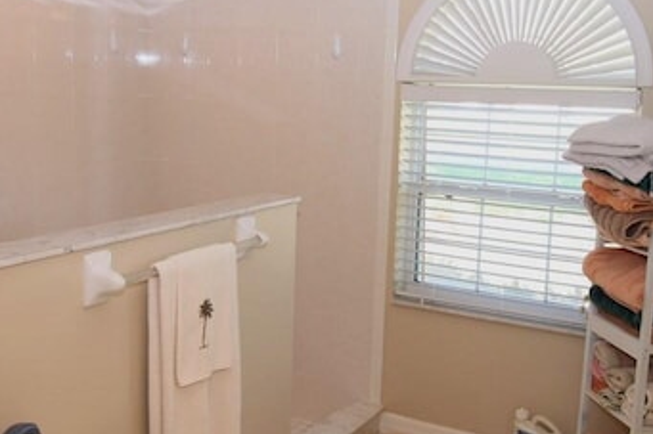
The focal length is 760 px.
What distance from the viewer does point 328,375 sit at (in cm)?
344

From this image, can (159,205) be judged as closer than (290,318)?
No

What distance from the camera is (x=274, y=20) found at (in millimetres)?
3341

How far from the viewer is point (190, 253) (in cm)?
198

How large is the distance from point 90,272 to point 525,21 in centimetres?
190

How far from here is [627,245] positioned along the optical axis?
2.42m

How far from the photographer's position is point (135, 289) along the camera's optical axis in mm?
1896

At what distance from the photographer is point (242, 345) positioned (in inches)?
91.5

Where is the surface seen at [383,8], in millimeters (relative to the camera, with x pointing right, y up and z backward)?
(235, 854, -3088)

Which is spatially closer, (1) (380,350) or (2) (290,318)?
(2) (290,318)

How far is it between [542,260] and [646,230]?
61 cm

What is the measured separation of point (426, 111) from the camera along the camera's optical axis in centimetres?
310

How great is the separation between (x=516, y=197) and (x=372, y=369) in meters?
1.00

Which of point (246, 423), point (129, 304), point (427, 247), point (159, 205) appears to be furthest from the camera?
point (159, 205)

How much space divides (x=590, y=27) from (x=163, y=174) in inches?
81.5

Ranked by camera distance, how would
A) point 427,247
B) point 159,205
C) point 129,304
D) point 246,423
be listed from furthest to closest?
point 159,205
point 427,247
point 246,423
point 129,304

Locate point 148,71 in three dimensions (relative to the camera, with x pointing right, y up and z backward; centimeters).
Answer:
(-86, 71, -366)

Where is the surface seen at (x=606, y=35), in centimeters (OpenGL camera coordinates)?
(100, 65, -271)

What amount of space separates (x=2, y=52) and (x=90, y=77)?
18.4 inches

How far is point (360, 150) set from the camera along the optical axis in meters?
3.22

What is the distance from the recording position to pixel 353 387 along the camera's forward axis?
338 centimetres

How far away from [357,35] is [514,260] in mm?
1126

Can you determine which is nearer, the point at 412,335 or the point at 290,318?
the point at 290,318
